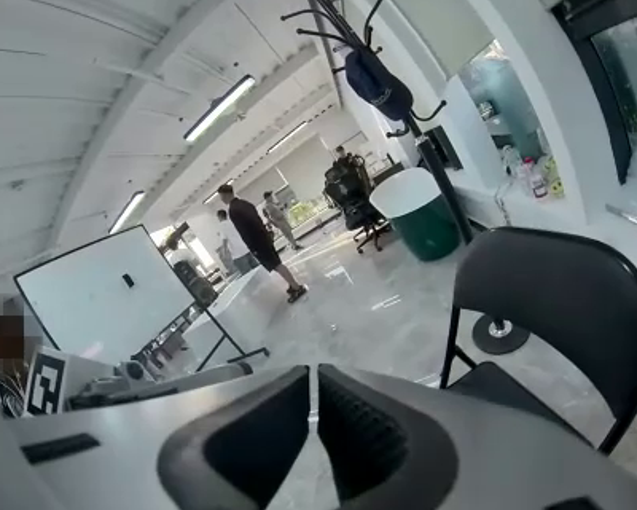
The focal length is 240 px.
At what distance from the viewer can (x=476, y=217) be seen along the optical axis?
71.48 inches

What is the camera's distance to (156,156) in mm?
3204

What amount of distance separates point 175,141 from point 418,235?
145.12 inches

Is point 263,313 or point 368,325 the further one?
point 263,313

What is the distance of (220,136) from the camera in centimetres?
357.7

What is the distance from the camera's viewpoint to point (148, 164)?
324.7cm

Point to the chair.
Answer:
[564,309]

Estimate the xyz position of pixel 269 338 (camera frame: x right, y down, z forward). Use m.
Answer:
(-0.539, 0.937, 2.586)

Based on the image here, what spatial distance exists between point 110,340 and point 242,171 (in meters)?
4.007

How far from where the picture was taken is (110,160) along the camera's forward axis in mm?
2431

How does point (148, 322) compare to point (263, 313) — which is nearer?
point (148, 322)

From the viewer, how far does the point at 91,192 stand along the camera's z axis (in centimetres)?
265.2

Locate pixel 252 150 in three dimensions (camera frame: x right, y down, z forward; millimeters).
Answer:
(-1316, -2086, 4474)

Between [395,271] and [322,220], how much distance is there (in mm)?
2463

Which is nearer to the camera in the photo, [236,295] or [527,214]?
[527,214]

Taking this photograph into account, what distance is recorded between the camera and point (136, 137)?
2.456 m

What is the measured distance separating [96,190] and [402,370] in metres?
4.334

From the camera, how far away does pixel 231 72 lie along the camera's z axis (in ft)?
8.335
